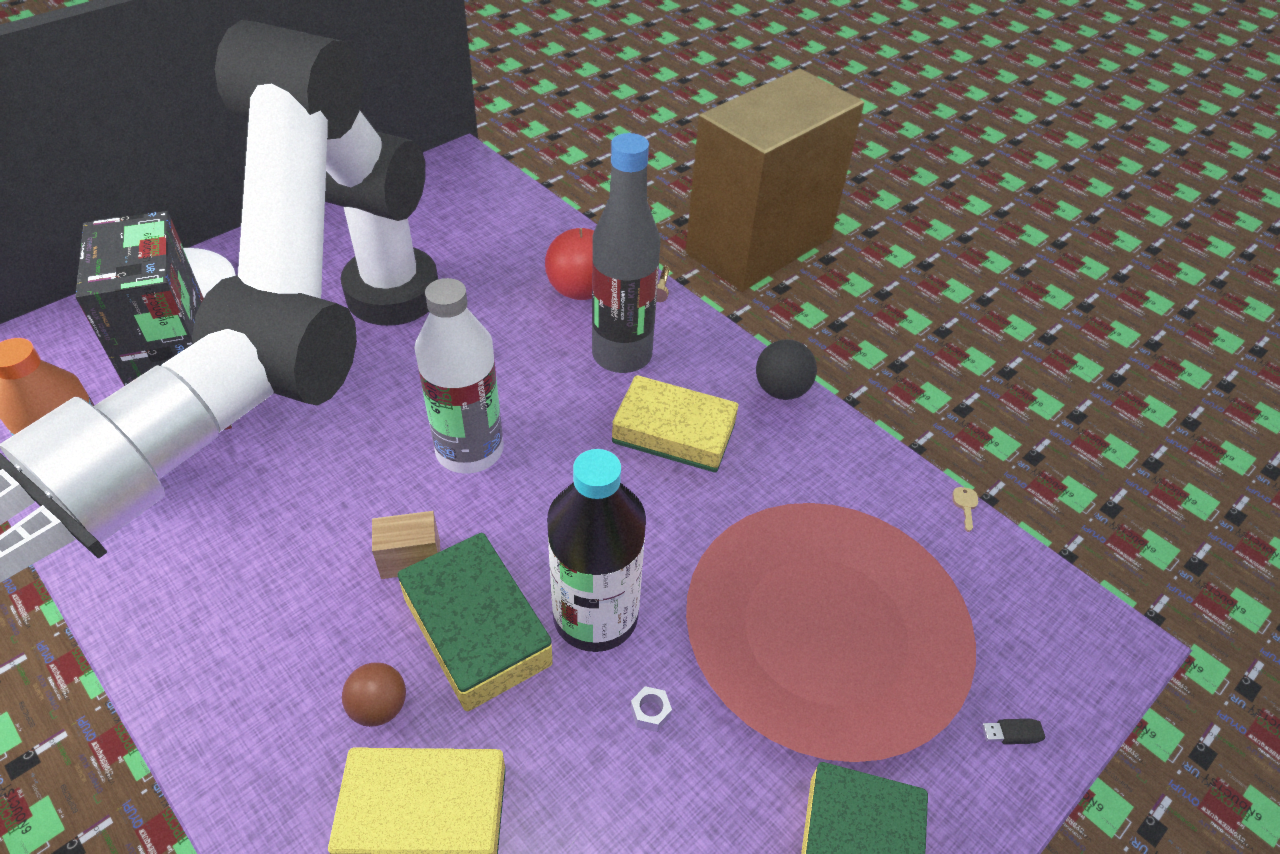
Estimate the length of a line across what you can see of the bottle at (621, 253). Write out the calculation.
Real size ~ 5.8 cm
Endpoints: (592, 253), (659, 253)
Size in pixels = 659 - 592 = 67 px
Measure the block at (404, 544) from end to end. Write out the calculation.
Real size ~ 5.1 cm
Endpoints: (372, 549), (439, 540)
Size in pixels = sqrt((439 - 372)**2 + (549 - 540)**2) = 68 px
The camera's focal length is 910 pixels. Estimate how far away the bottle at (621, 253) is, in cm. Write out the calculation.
Distance from the camera = focal length * real size / size in pixels = 910 * 5.8 / 67 = 78.8 cm
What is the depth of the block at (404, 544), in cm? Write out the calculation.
Distance from the camera = focal length * real size / size in pixels = 910 * 5.1 / 68 = 68.2 cm
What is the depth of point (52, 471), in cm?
51.2
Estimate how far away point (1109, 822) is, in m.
1.260
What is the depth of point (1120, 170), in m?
2.364
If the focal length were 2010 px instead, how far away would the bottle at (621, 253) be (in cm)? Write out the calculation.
Distance from the camera = focal length * real size / size in pixels = 2010 * 5.8 / 67 = 174.0 cm
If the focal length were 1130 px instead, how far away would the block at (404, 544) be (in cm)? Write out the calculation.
Distance from the camera = focal length * real size / size in pixels = 1130 * 5.1 / 68 = 84.8 cm
